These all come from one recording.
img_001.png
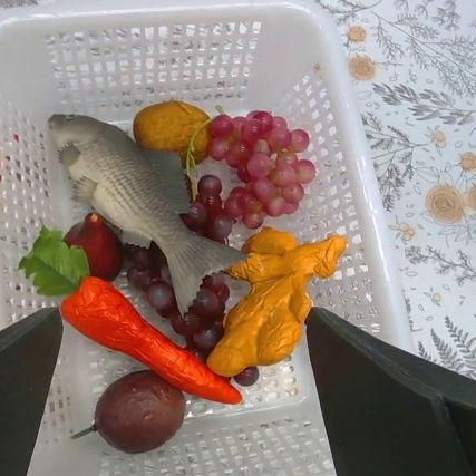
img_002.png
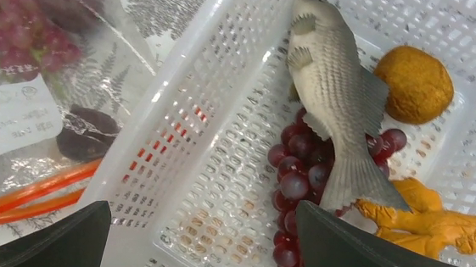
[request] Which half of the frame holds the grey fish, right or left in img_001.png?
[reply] Left
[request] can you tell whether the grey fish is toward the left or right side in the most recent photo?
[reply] Right
